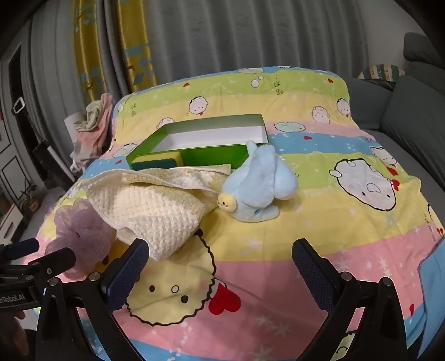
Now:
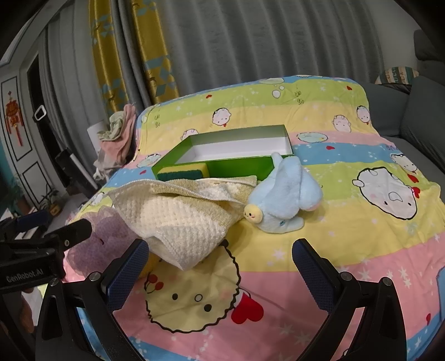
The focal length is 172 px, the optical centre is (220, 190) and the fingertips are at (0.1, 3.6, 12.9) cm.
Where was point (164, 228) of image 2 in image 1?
[136, 219]
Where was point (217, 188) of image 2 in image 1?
[190, 177]
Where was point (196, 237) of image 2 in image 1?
[169, 227]
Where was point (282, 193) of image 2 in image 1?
[257, 181]
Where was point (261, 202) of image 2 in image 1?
[234, 191]
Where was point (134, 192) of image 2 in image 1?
[106, 182]
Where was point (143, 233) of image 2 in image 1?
[116, 224]
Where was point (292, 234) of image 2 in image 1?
[267, 223]
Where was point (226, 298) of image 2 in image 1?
[202, 289]
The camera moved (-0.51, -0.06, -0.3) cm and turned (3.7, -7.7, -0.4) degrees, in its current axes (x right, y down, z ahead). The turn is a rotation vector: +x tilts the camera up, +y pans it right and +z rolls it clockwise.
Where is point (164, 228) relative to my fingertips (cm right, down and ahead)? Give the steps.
In image 1: (136, 219)
Lens distortion: small
With the camera's turn undone = (136, 219) rotated by (-3.7, 7.7, 0.4) degrees = (162, 228)
Parallax in x = 162 - 164 = -2 px, too small to triangulate
Estimated depth: about 16.1 cm
Right of the camera: about -5.6 cm
Down from the camera: about 3.8 cm
Offset = (right, down, depth) - fingertips = (-5.6, 3.8, 16.1) - (0.1, 3.6, 12.9) = (-5.7, 0.2, 3.2) cm
Between the fingers? no
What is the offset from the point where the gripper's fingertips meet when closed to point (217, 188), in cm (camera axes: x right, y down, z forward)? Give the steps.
In image 1: (190, 177)
Lens distortion: small
With the camera's turn undone = (190, 177) rotated by (-3.7, 7.7, 0.4) degrees = (214, 188)
Parallax in x = 214 - 217 = -3 px, too small to triangulate
Estimated depth: about 21.7 cm
Right of the camera = (x - centre x) * depth / focal length = (217 - 220) * 21.7 / 172 = -0.4 cm
Down from the camera = (y - centre y) * depth / focal length = (188 - 190) * 21.7 / 172 = -0.3 cm
Offset = (right, down, depth) - fingertips = (-0.4, -0.3, 21.7) - (0.1, 3.6, 12.9) = (-0.5, -3.9, 8.8) cm
Between the fingers? no
